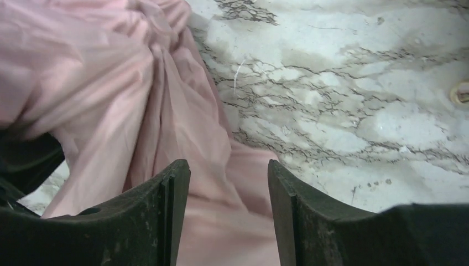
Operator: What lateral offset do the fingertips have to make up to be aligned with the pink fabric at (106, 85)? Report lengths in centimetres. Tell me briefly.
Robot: 9.0 centimeters to the left, roughly.
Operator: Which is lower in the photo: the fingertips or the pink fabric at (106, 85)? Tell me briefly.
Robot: In the photo, the fingertips appear lower than the pink fabric at (106, 85).
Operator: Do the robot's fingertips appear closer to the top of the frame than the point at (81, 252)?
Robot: Yes.
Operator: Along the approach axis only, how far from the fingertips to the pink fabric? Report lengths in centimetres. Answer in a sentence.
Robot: It's 5.9 centimeters.
